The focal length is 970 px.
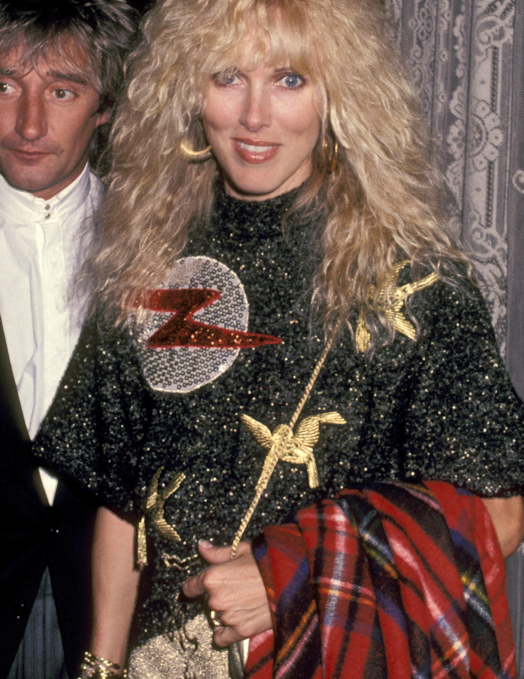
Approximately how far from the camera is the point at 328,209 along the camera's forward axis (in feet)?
4.60

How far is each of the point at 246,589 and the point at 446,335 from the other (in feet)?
1.34

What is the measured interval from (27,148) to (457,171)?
902 mm

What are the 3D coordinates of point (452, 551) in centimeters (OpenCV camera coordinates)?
(23, 26, 119)

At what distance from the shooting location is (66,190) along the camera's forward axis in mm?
1792

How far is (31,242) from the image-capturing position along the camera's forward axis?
5.77ft

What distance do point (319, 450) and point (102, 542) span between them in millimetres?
389

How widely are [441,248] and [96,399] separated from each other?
0.54 metres

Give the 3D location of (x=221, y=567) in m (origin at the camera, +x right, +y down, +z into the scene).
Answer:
(-0.05, 0.28, 1.19)

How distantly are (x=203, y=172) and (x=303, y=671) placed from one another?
0.75 metres

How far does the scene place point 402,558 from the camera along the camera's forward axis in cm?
116

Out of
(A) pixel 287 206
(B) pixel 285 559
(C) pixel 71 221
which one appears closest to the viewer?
(B) pixel 285 559

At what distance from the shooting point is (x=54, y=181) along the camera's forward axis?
5.80 feet

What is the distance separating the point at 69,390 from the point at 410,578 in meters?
0.59

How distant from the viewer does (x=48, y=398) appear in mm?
1669

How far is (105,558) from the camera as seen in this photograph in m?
1.44

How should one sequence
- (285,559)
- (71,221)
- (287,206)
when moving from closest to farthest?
(285,559), (287,206), (71,221)

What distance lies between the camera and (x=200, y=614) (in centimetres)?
130

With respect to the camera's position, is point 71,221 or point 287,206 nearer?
point 287,206

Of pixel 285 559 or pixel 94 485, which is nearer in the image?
pixel 285 559

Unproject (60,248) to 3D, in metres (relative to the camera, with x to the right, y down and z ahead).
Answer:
(-0.36, -0.16, 1.75)

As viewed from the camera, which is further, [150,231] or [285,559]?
[150,231]

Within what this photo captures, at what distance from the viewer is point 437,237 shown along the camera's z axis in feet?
4.47
